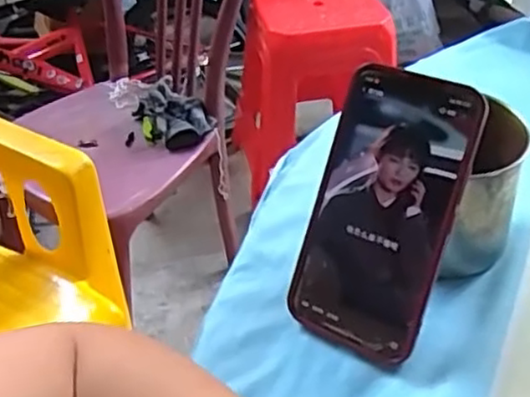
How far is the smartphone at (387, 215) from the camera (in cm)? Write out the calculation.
Edge pixels: (429, 75), (346, 349)
Physical size parallel to the image plane ~ 16.3 cm
Apparent size = sqrt((429 - 346)**2 + (349 - 75)**2) = 286 px
Focal length ~ 660 px
Depth = focal length * physical size / apparent size = 660 * 16.3 / 286 = 37.6 cm
